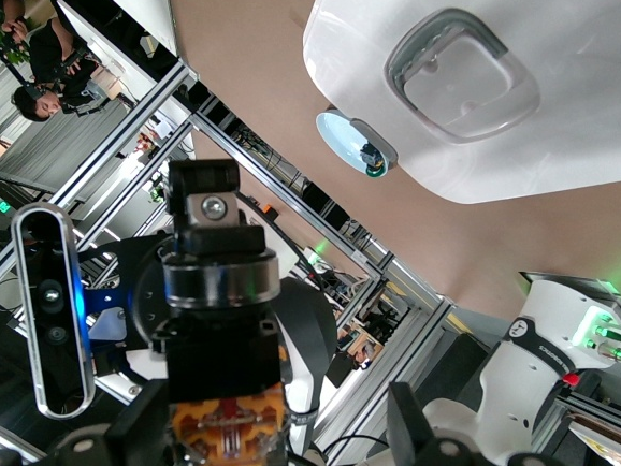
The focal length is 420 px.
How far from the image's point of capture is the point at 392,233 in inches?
50.08

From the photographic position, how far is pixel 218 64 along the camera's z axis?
1081 millimetres

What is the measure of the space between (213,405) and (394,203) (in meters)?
0.96

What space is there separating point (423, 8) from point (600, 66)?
105 mm

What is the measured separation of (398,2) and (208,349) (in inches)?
9.66

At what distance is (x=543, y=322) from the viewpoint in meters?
0.74

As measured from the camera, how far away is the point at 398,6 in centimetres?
27.1

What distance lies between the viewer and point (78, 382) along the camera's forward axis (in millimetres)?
226

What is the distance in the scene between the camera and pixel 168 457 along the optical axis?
15.8cm

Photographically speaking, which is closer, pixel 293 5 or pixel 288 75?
pixel 293 5

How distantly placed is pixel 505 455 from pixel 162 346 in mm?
703

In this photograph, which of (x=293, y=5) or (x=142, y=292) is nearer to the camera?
(x=142, y=292)

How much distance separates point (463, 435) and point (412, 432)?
650mm

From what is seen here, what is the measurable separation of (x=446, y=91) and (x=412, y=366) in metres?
1.31

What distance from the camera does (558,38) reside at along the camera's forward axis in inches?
8.37

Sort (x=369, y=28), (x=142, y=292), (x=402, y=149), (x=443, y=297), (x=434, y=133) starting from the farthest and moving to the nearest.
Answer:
(x=443, y=297) → (x=402, y=149) → (x=434, y=133) → (x=369, y=28) → (x=142, y=292)

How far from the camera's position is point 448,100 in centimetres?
31.2

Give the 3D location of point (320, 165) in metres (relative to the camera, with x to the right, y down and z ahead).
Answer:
(0.029, -0.193, 1.207)

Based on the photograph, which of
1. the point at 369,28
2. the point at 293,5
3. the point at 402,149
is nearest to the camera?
the point at 369,28

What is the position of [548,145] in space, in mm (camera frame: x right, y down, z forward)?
(159, -59, 278)

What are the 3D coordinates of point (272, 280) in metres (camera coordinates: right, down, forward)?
(-0.013, 0.017, 0.144)

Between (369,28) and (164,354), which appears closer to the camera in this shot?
(164,354)

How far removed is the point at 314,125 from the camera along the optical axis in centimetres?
98.3
